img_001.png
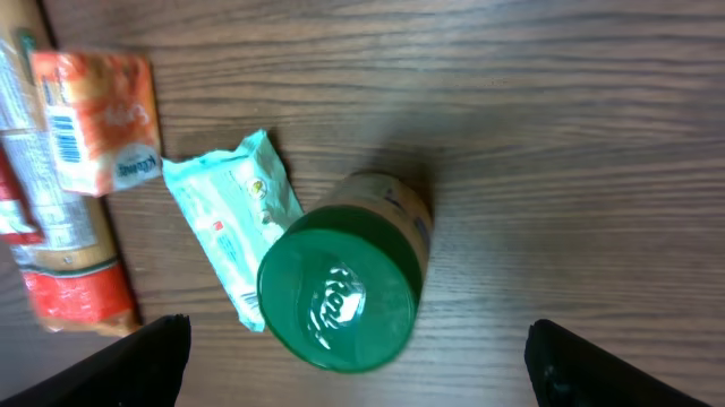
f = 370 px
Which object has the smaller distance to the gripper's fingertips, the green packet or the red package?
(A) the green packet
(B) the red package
(A)
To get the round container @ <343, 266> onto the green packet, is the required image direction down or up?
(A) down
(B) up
(B)
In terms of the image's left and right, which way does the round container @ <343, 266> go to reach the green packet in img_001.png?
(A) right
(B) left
(B)
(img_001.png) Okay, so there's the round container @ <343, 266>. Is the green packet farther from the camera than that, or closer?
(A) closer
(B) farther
(B)
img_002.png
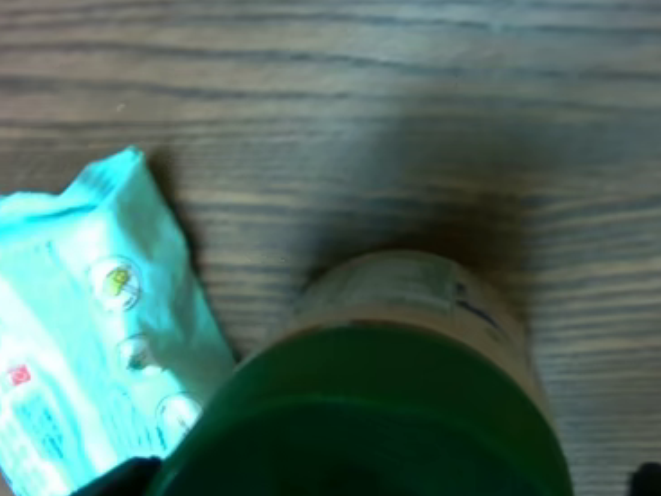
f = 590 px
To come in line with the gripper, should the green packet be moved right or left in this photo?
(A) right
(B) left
(A)
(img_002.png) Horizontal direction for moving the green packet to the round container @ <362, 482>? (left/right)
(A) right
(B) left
(A)
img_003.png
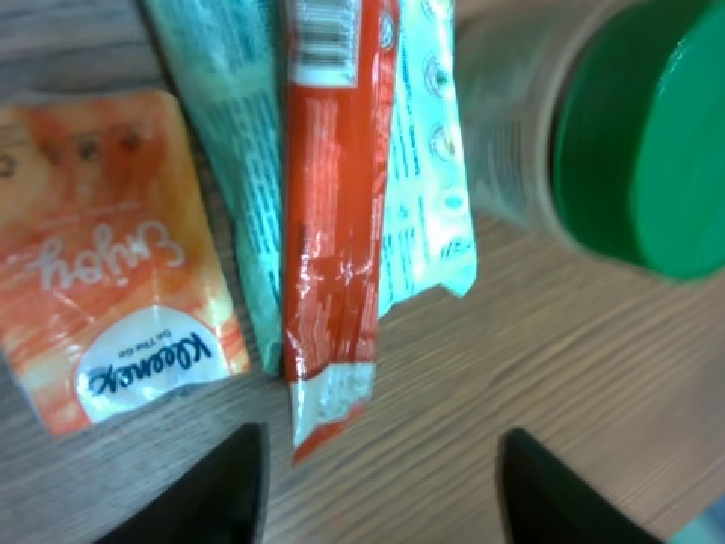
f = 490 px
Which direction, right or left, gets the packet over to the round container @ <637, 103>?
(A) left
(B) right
(B)
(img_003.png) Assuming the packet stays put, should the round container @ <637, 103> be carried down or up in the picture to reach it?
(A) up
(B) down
(B)
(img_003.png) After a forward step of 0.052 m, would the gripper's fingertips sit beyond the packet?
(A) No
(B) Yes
(B)
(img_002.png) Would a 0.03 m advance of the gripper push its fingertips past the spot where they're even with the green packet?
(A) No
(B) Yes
(A)
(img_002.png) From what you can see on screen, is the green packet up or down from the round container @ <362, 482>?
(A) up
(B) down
(A)
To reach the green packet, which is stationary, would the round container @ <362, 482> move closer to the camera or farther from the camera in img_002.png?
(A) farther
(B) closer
(A)
